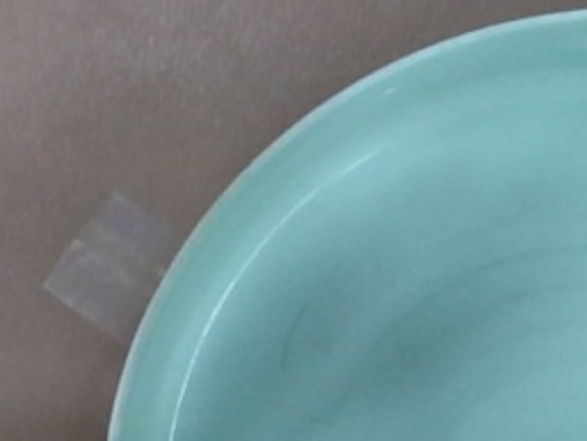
Question: Depth to the spot at (387,42), please.
Answer: ~0.169 m

Question: How much distance lies between the spot at (560,215) and the spot at (110,165), point to point?
Answer: ~0.083 m

Question: Measure the straight-line distance from the spot at (387,42) to the spot at (501,300).
Answer: ~0.052 m

